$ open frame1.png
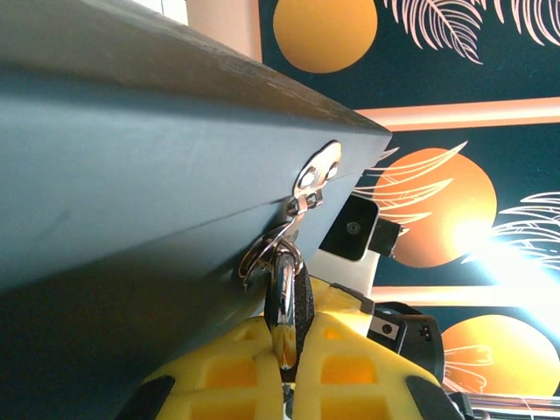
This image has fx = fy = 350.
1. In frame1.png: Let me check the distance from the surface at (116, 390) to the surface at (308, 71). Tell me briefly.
About 62.8 cm.
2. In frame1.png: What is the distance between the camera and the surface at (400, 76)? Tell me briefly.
Close to 60.3 cm.
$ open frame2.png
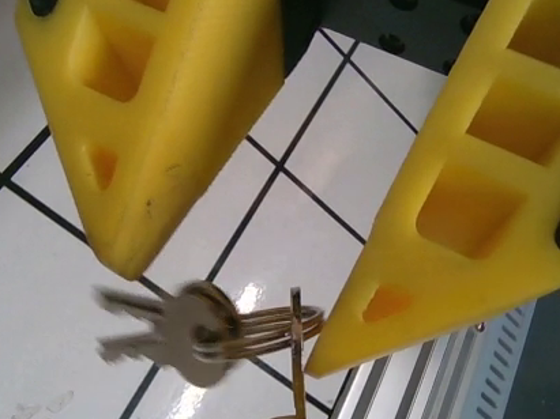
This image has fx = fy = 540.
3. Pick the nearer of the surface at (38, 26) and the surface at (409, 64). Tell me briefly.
The surface at (38, 26) is the nearer one.
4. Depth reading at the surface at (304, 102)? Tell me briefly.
I'd estimate 32.8 cm.
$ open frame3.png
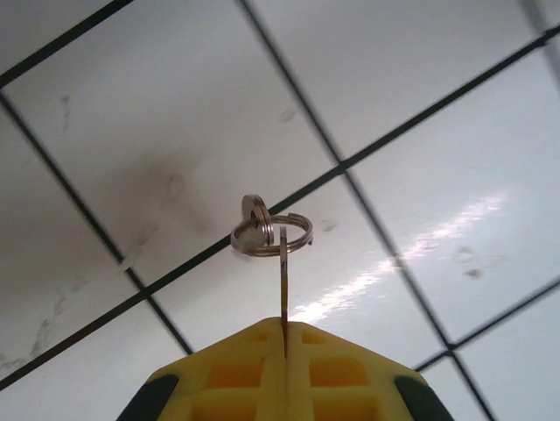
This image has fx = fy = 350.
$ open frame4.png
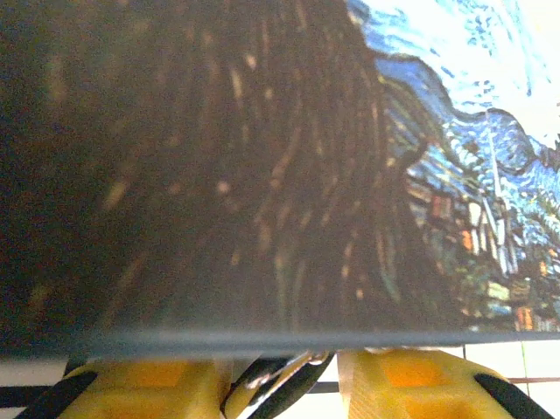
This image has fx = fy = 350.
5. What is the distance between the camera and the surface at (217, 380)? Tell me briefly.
Roughly 7.1 cm from the viewpoint.
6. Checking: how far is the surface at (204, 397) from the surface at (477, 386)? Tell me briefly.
It comes to 4.8 cm.
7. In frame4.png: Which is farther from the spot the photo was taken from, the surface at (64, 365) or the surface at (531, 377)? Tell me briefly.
The more distant is the surface at (531, 377).
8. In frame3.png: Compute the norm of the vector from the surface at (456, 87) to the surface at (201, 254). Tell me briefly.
It comes to 12.8 cm.
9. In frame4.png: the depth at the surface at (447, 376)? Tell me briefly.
Around 6.5 cm.
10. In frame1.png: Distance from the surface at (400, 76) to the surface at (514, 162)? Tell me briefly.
It comes to 25.7 cm.
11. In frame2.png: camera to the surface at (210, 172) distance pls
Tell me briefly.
Somewhere near 9.9 cm.
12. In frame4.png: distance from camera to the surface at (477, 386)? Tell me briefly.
About 6.1 cm from the camera.
